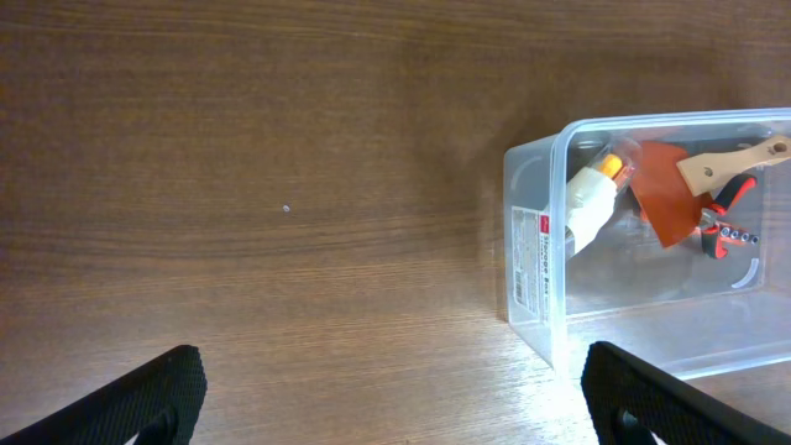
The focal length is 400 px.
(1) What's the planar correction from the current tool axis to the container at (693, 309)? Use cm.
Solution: Right: 30.2 cm; down: 18.4 cm.
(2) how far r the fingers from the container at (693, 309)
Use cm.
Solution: 43.6 cm.
